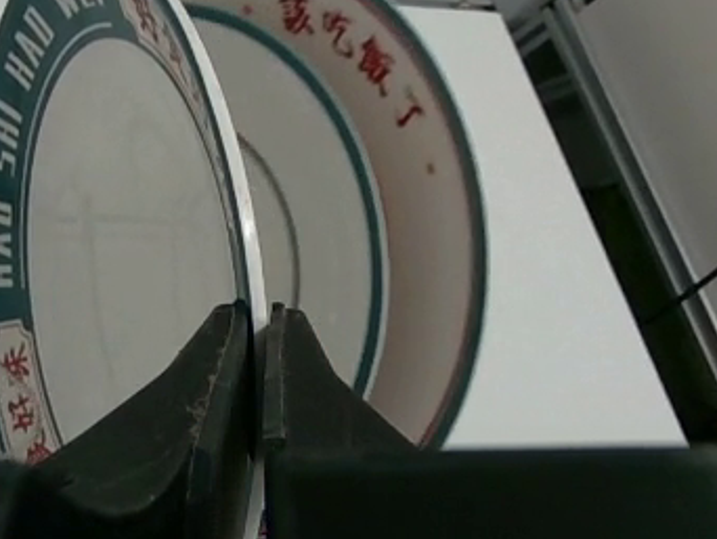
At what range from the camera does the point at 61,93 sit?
214mm

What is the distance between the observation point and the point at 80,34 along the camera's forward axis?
0.657 feet

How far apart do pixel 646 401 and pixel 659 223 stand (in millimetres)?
282

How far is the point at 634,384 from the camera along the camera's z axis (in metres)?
0.567

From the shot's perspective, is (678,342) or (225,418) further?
(678,342)

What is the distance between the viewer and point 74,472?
0.075 m

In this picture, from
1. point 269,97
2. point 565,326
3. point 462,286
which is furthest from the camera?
point 565,326

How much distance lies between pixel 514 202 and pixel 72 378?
0.396 metres

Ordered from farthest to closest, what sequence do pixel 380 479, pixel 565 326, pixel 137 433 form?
pixel 565 326
pixel 137 433
pixel 380 479

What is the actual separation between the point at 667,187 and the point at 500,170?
31.0 cm

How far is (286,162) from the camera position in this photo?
0.818 feet

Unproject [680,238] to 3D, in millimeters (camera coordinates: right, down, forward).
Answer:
(303, -31, 800)

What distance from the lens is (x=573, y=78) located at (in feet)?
2.753

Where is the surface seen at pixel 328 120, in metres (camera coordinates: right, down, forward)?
(-0.009, -0.044, 0.243)

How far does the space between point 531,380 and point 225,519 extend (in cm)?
42.8

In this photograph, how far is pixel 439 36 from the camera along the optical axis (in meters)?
0.585

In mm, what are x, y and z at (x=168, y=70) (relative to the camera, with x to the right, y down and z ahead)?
(-42, -44, 175)

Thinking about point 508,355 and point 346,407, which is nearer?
point 346,407

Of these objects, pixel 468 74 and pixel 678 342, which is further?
pixel 678 342

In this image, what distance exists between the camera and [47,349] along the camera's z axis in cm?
23.0

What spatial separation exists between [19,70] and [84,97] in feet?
0.110

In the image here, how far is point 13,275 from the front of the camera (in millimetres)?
242
